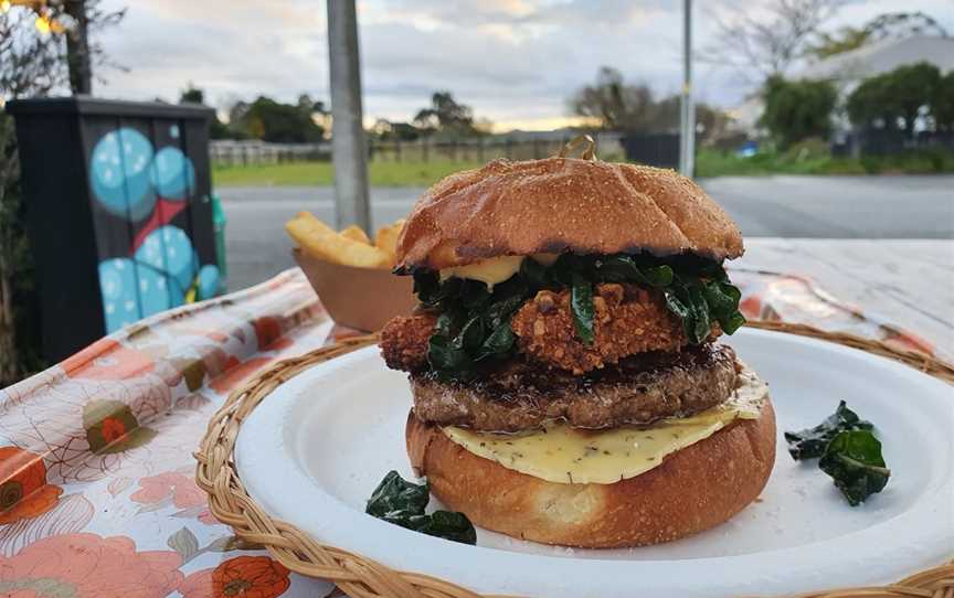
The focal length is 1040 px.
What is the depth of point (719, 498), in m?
0.32
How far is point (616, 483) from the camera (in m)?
0.31
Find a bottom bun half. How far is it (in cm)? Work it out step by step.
Pixel: (605, 506)
Endpoints: (436, 493), (767, 480)
Apparent size = sqrt((767 - 436)^2 + (493 - 480)^2) = 331 px
Actual size ≈ 10.2 cm
Depth = focal length * actual size / apparent size = 1040 * 10.2 / 331 = 32.0 cm
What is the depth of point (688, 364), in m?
0.34
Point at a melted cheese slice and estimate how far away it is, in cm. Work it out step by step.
Pixel: (611, 444)
Endpoints: (454, 441), (759, 413)
Apparent size = sqrt((759 - 454)^2 + (441 - 413)^2) = 306 px
Actual size ≈ 9.5 cm
Depth = focal length * actual size / apparent size = 1040 * 9.5 / 306 = 32.3 cm
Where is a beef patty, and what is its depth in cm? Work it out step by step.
Pixel: (580, 394)
Endpoints: (414, 407), (734, 378)
Apparent size = sqrt((734 - 414)^2 + (407 - 378)^2) = 321 px
Actual size ≈ 10.2 cm
Depth = focal length * actual size / apparent size = 1040 * 10.2 / 321 = 33.0 cm
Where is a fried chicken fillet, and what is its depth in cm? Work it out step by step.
Pixel: (557, 332)
Endpoints: (381, 342), (716, 329)
Apparent size = sqrt((716 - 381)^2 + (342 - 329)^2) = 335 px
Actual size ≈ 10.4 cm
Depth = focal length * actual size / apparent size = 1040 * 10.4 / 335 = 32.3 cm
